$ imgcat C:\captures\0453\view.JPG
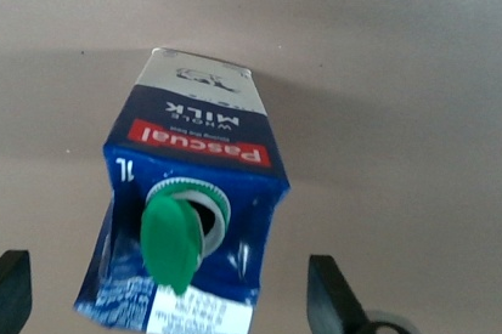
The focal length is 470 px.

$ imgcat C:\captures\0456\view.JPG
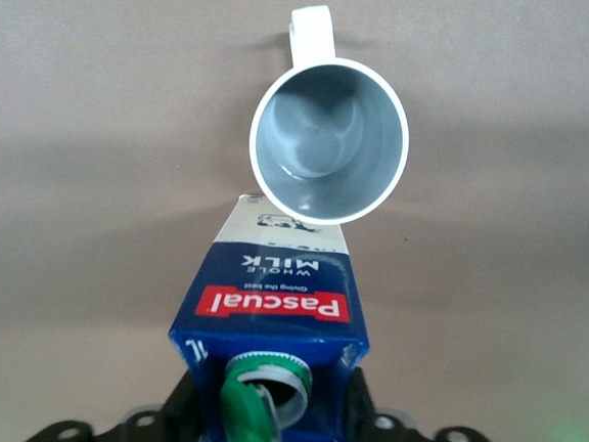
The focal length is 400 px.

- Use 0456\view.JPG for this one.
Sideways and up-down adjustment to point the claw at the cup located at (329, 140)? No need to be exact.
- 3 centimeters to the right / 13 centimeters up.
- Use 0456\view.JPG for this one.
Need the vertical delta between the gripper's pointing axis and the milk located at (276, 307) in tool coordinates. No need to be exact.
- 4 centimeters up.
